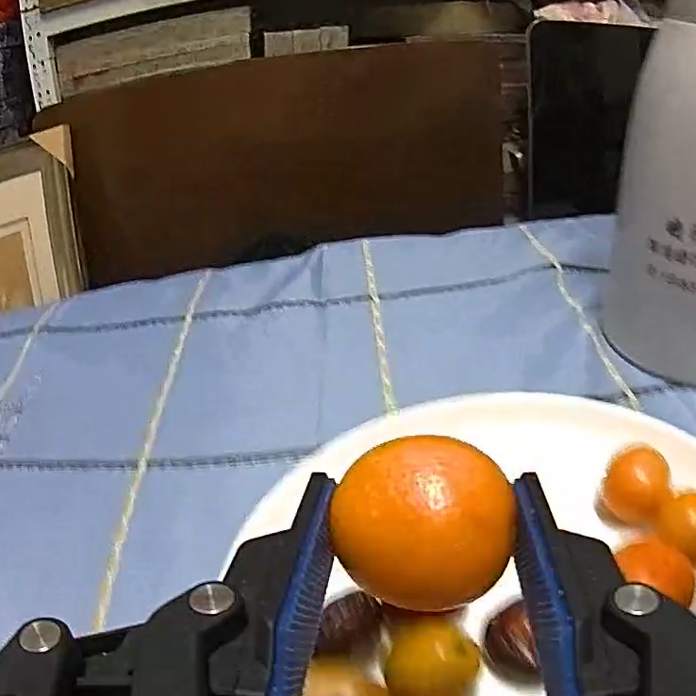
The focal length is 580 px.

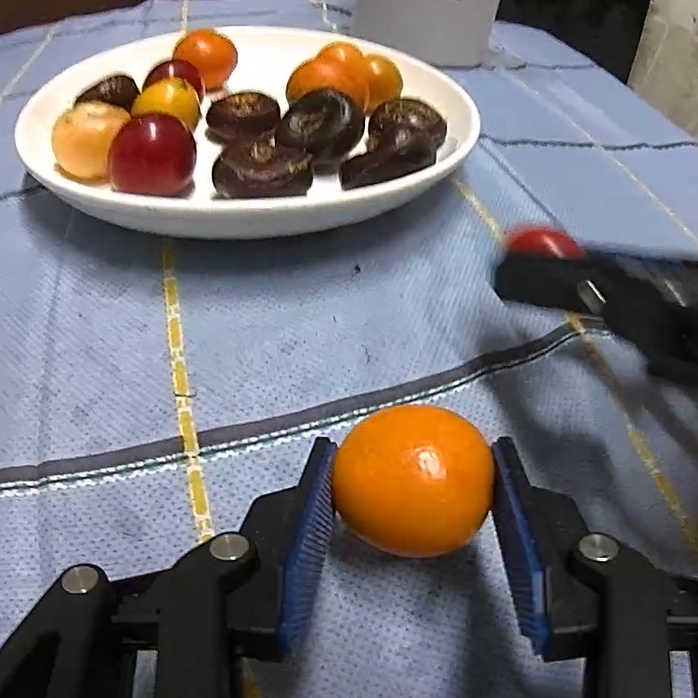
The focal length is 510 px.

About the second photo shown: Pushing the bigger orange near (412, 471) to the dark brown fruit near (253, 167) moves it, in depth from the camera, farther
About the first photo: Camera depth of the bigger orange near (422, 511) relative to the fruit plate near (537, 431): closer.
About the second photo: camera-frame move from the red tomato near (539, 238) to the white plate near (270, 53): 14.6 centimetres left, 17.5 centimetres up and 16.4 centimetres forward
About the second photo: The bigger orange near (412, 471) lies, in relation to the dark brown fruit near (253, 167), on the right side of it in the image.
